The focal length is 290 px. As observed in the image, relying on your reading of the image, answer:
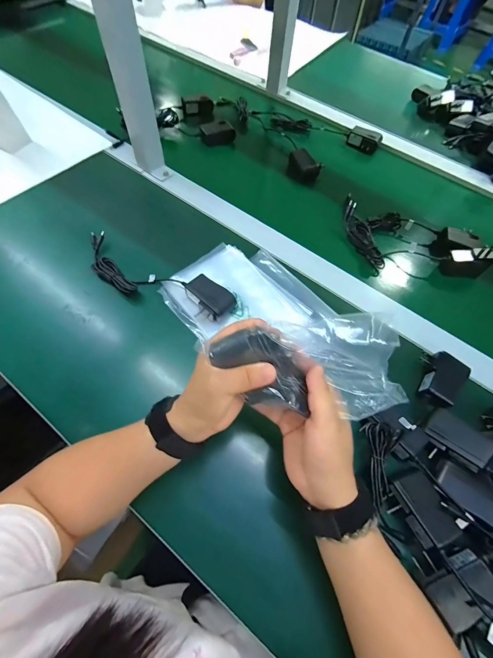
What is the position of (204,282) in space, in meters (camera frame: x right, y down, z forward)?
(-0.062, -0.069, 0.434)

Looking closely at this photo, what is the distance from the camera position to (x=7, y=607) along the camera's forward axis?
182mm

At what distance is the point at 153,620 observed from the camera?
0.690 feet

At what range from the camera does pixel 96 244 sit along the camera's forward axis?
481 millimetres

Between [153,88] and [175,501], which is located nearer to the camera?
[175,501]

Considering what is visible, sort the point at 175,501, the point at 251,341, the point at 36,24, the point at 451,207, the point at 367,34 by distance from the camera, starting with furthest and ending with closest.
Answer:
the point at 367,34 > the point at 36,24 > the point at 451,207 > the point at 175,501 > the point at 251,341

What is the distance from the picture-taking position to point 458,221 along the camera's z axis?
0.72 meters

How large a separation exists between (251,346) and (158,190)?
53.6cm

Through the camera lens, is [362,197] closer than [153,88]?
Yes

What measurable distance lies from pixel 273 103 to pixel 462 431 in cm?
82.9

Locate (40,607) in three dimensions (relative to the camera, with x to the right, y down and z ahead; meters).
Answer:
(-0.140, 0.189, 0.198)

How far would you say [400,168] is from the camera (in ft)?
2.27

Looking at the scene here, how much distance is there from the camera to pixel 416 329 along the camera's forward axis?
1.796 feet

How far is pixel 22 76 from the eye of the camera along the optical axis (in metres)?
1.03

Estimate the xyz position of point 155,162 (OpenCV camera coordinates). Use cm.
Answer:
(-18.0, -32.9, 57.5)

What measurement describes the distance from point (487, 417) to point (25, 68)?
1637mm

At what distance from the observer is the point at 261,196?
78.7 cm

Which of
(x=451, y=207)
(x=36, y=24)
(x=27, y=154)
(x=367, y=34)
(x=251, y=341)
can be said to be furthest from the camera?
(x=367, y=34)

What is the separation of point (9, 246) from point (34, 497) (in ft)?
1.55

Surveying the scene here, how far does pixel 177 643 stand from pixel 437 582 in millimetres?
254

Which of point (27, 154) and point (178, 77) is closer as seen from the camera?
point (27, 154)

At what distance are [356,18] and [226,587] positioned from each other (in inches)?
110.70

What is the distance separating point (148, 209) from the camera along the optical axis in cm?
63.2
